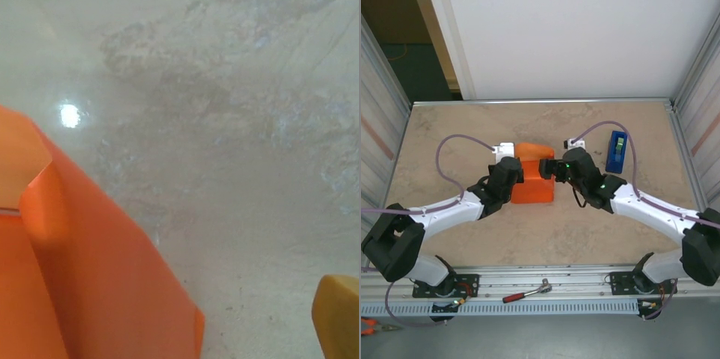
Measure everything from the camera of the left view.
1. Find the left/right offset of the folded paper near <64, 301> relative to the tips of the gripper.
left 1.6 cm
